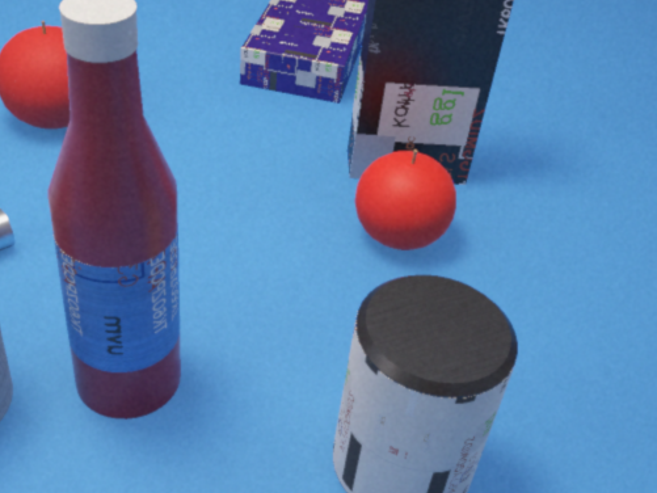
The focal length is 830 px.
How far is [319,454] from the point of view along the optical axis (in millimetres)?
454

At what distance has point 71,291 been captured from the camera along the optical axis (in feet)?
1.311

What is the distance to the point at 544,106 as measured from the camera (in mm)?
749

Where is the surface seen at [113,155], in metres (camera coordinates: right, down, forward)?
(-0.093, -0.039, 0.353)

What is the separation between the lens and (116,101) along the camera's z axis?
340 millimetres

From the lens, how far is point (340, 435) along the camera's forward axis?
42.5cm

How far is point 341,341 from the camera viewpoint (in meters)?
0.516

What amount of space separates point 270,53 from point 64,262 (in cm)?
36.5

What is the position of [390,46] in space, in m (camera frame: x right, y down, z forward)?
(0.042, -0.137, 0.566)

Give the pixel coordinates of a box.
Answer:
(307, 37)

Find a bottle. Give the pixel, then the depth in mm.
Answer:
[114,219], 364 mm

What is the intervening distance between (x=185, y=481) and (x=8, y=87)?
13.32 inches

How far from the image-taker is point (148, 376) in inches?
17.34

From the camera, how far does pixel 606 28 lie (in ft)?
2.891

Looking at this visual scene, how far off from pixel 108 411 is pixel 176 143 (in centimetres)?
26.4

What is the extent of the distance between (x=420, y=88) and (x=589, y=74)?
0.287m

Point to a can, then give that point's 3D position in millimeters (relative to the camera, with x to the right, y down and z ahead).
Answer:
(420, 396), at (39, 64, 359)
